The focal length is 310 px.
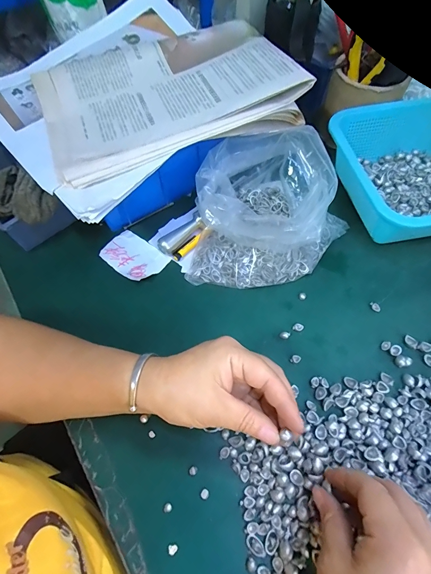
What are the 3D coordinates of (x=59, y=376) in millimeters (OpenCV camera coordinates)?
(-121, 70, 240)

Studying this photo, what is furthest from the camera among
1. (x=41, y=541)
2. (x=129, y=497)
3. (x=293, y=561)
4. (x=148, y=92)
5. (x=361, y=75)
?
(x=361, y=75)

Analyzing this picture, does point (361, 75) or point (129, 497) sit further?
point (361, 75)

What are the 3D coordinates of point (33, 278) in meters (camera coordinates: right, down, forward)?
(-0.215, -0.010, 0.364)

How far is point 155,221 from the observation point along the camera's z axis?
0.418 meters

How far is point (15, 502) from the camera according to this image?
0.192 metres

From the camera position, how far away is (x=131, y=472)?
26.5 centimetres

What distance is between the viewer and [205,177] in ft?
1.140

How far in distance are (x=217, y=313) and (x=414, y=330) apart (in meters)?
0.209

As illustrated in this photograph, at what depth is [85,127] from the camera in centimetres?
33.7

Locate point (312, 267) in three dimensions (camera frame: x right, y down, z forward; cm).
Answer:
(11.3, -2.3, 35.6)

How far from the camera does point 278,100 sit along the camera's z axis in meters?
0.326

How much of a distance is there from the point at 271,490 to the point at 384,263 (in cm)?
27.3

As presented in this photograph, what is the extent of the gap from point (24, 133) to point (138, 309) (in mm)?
240

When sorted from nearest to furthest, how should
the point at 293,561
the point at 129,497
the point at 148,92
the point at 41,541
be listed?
the point at 41,541, the point at 293,561, the point at 129,497, the point at 148,92

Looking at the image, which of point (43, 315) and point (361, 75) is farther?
point (361, 75)

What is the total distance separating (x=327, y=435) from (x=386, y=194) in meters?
0.308

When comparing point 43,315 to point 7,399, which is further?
point 43,315

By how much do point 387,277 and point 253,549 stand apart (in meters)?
0.297

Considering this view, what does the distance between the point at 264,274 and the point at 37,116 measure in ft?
1.063

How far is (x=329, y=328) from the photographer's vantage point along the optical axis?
0.326 meters

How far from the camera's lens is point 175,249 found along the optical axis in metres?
0.369

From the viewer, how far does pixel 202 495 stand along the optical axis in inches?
10.07
